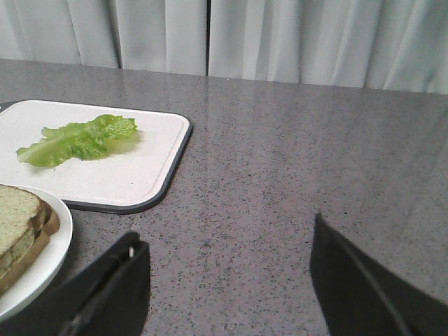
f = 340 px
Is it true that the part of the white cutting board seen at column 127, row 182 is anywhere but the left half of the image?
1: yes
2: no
2
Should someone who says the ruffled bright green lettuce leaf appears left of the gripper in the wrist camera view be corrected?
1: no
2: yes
1
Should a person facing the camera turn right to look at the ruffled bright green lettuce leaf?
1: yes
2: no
1
